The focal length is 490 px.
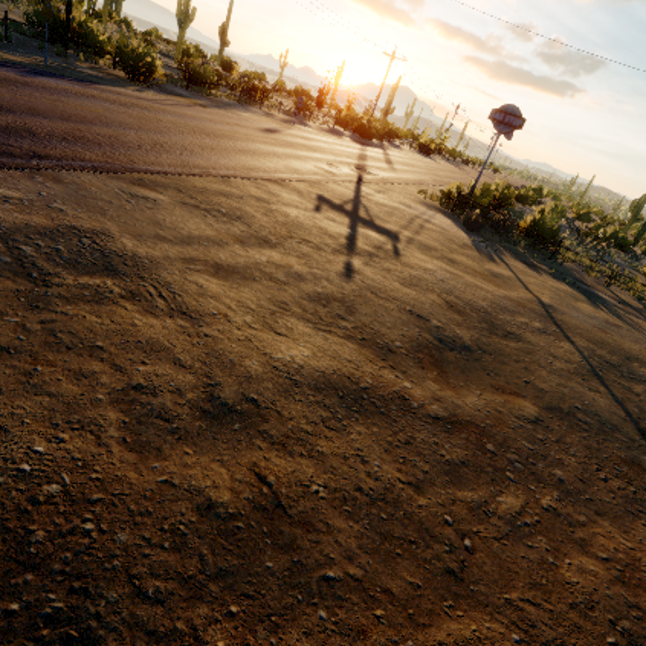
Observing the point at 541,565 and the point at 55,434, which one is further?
the point at 541,565

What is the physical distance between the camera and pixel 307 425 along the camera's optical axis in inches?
179

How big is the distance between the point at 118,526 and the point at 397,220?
14.6m

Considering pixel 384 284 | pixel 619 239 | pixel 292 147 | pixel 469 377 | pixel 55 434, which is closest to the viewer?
pixel 55 434

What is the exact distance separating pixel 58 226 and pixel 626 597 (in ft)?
24.0

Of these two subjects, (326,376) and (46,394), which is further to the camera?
(326,376)

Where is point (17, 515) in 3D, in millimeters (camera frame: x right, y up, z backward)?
(-1740, -1099, -2652)

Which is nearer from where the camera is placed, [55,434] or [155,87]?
[55,434]

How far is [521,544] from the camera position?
14.0 ft

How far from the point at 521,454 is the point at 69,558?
502cm

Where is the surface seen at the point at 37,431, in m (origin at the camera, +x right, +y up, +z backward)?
(-1.93, -0.74, -3.23)

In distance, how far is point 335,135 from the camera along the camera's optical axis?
4089 cm

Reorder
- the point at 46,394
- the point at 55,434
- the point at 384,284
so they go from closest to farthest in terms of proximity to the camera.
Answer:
1. the point at 55,434
2. the point at 46,394
3. the point at 384,284

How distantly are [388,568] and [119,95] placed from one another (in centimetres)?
1839

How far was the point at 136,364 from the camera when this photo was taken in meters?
4.32

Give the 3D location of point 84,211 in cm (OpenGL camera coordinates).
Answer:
(-333, 151, -709)

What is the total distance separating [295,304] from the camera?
695 cm

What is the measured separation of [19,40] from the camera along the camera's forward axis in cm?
2044

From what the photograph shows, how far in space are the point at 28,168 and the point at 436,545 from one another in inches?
308

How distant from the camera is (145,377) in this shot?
4172mm

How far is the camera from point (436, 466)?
4.86 metres

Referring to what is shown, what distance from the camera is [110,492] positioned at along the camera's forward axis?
301 centimetres

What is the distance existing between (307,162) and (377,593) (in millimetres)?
18073
